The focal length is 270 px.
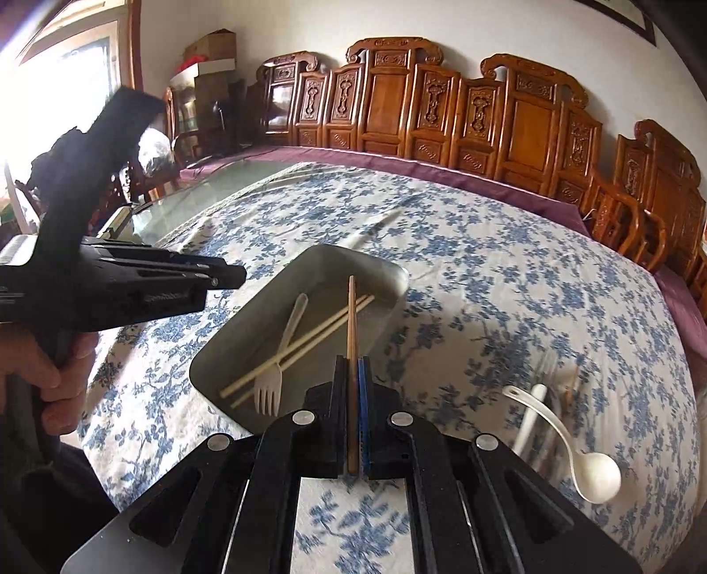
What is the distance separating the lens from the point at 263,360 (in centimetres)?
25.6

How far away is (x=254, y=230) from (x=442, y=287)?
0.32m

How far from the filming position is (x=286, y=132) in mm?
1427

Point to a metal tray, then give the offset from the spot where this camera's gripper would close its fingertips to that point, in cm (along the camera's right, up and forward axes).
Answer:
[389, 274], offset (3.9, 6.2, 15.7)

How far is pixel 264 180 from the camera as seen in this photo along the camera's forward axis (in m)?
0.64

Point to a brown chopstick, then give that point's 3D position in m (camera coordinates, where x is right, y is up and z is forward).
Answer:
(352, 318), at (0.000, -0.012, 0.159)

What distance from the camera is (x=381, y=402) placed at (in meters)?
0.08

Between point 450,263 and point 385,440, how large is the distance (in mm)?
341

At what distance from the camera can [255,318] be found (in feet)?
0.83

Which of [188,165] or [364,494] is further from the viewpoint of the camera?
[188,165]

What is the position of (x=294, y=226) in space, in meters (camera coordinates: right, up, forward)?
(-0.097, 0.122, 0.448)

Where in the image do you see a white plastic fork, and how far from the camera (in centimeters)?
(276, 371), 22.4 centimeters

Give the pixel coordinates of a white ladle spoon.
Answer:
(592, 473)

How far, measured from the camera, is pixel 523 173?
941 mm

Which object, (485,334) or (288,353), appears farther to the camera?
(485,334)

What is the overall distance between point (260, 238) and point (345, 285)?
0.19 metres

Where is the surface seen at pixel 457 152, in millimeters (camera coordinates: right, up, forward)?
(482, 666, 1056)

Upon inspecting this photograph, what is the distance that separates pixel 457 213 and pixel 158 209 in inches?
29.35

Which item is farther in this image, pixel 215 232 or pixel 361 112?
pixel 361 112

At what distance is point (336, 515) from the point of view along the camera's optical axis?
0.505ft

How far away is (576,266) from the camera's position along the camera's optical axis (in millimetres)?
374
